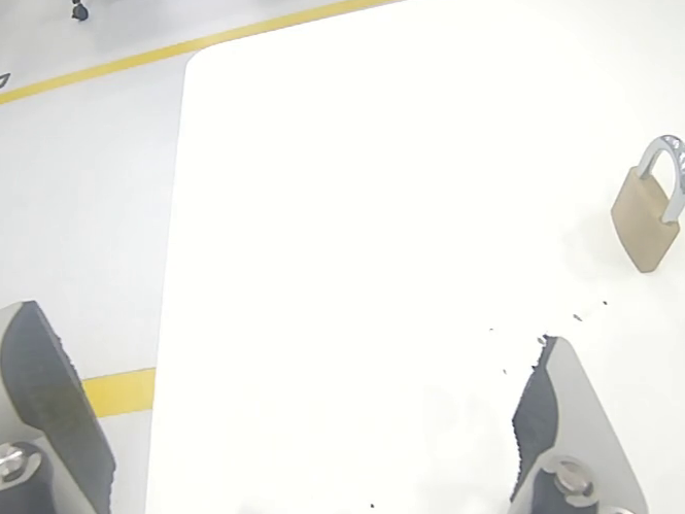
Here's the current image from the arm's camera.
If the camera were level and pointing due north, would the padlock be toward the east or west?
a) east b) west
a
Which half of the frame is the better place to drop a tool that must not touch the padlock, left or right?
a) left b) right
a
